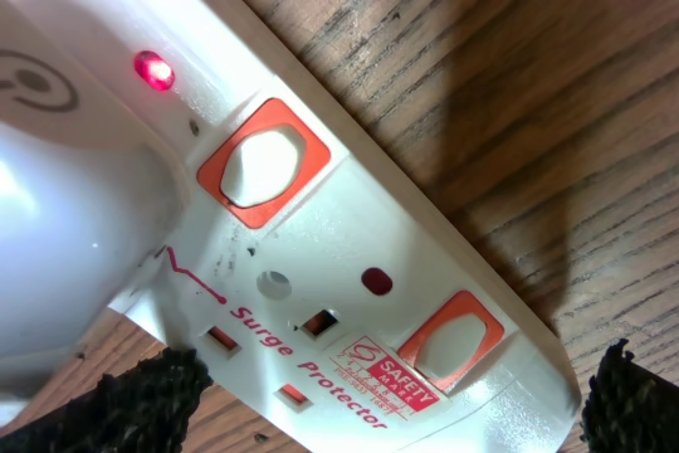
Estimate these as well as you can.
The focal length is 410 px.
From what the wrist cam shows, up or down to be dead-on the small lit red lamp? up
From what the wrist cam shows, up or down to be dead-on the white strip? up
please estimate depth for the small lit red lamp about 6.8 centimeters
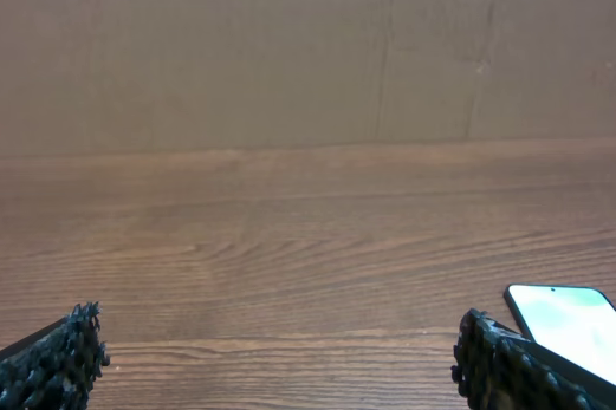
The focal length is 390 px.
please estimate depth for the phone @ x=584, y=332 about 28.0 centimeters
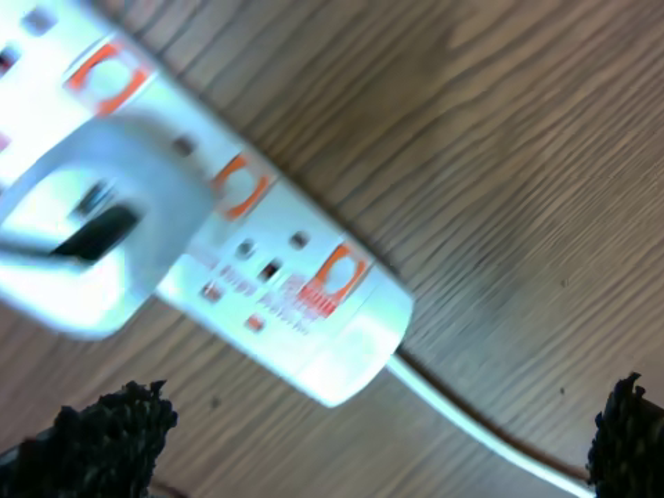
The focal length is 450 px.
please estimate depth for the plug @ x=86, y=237 about 12.6 centimeters
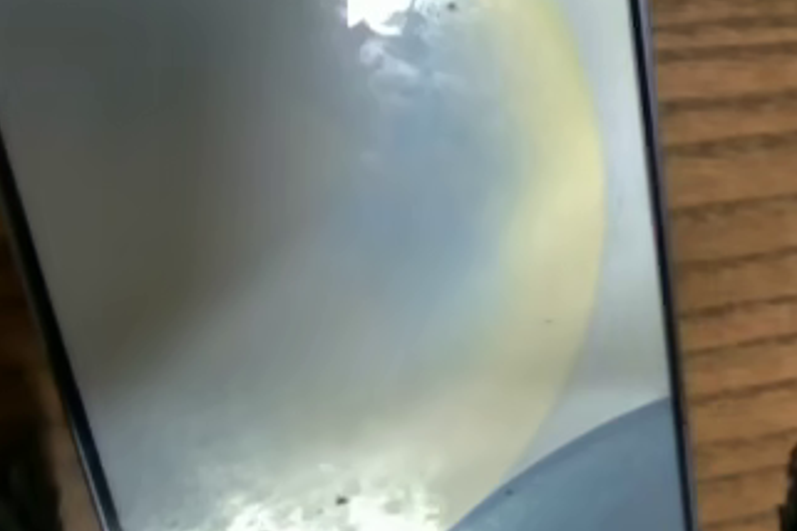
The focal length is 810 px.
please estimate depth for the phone about 10.0 centimeters
